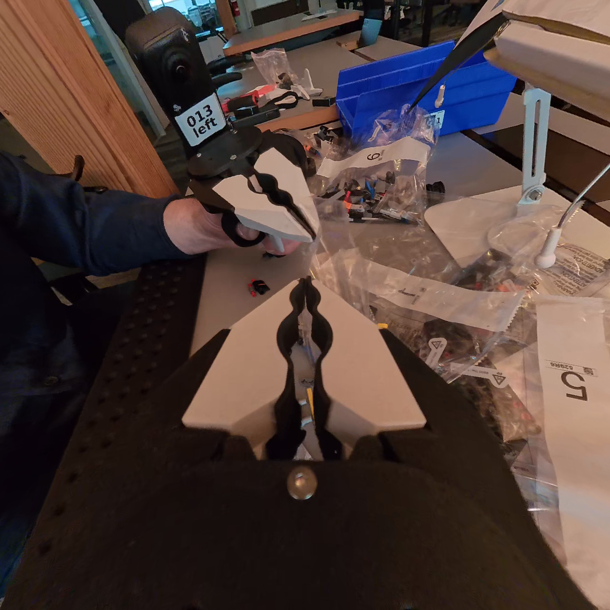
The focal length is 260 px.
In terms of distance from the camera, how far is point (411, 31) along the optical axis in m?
3.533

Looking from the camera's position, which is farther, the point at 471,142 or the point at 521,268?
the point at 471,142

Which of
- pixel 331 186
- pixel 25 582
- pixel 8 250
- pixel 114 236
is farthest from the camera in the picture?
pixel 331 186

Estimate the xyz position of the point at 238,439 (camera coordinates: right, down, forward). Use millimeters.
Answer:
(-15, 31, 59)

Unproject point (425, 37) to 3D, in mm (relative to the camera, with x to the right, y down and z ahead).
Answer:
(1431, -3169, 3037)

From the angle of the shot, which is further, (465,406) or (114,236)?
(114,236)

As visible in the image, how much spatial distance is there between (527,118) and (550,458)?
12.28 inches

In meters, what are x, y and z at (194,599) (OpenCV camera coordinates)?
(-0.016, 0.043, 0.037)

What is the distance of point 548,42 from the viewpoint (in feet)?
0.595

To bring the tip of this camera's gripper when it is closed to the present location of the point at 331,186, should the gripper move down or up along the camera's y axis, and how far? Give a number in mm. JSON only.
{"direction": "up", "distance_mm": 182}

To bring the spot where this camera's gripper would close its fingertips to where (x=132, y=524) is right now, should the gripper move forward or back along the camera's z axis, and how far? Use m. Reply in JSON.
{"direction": "back", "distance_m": 0.109}

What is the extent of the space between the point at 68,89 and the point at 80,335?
0.498 metres

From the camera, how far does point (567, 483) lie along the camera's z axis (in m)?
0.140

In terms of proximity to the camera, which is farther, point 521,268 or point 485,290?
point 521,268

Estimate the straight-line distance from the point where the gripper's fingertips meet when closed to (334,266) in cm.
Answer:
4.4

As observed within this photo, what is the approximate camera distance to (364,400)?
0.069 m

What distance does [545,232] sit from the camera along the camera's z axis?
0.854 feet

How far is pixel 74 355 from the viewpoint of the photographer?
1.051 feet

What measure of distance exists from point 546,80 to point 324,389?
0.298 m

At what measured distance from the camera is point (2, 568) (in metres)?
0.298

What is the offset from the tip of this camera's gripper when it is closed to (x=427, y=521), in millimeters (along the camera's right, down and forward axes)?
(21, 52, -108)

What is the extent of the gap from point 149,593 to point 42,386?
364 mm

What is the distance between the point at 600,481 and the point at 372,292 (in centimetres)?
20.2

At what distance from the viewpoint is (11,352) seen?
0.900 feet

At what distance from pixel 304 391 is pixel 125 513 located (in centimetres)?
20.5

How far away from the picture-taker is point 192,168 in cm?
22.4

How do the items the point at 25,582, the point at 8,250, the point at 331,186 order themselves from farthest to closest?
the point at 331,186
the point at 8,250
the point at 25,582
